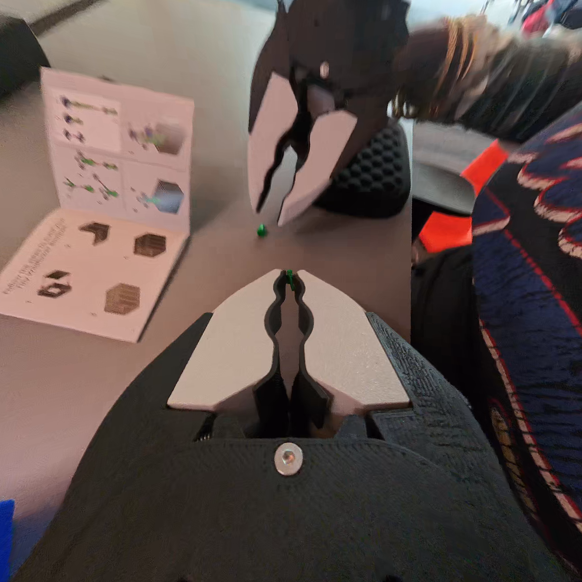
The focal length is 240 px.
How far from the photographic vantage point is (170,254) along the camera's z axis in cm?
20.7

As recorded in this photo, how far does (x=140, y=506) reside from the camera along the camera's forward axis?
0.04 metres

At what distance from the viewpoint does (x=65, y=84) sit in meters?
0.19

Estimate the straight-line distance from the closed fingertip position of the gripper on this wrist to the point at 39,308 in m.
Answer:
0.19

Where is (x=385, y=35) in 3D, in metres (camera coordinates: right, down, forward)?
(0.057, -0.154, 0.147)

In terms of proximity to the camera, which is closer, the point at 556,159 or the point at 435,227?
the point at 556,159

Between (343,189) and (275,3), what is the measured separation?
3.37 metres

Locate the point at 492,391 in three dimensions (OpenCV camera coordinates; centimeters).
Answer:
(11.4, 5.7, 13.8)

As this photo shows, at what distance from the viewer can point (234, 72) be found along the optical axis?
36.8 cm

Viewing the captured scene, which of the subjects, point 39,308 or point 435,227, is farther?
point 435,227

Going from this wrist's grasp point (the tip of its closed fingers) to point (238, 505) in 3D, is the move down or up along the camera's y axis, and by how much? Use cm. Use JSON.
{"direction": "down", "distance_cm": 4.7}

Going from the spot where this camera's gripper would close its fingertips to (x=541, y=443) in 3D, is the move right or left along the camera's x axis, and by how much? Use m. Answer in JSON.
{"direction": "right", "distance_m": 0.113}

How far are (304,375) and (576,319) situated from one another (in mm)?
111

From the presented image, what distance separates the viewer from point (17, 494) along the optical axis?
13.2 cm

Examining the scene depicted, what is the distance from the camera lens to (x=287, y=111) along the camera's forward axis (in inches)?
6.83

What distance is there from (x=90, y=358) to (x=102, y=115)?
186 millimetres

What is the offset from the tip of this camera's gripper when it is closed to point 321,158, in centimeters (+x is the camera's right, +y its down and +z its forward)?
(2.3, -8.8, 3.6)

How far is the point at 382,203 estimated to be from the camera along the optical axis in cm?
24.5

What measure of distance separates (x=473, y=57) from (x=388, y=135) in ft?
0.32

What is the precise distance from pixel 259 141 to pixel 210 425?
0.627 ft

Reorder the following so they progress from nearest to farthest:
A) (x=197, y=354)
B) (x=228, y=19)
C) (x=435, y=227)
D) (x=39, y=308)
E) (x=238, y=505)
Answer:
(x=238, y=505) → (x=197, y=354) → (x=39, y=308) → (x=228, y=19) → (x=435, y=227)

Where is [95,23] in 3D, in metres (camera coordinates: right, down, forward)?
(-0.320, -0.439, 0.400)

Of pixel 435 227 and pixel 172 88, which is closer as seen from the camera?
pixel 172 88

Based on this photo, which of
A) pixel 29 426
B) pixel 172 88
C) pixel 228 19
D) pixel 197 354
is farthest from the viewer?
pixel 228 19

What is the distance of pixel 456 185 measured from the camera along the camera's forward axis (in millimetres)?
399

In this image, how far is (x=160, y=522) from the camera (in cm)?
4.1

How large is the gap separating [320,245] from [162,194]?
0.14m
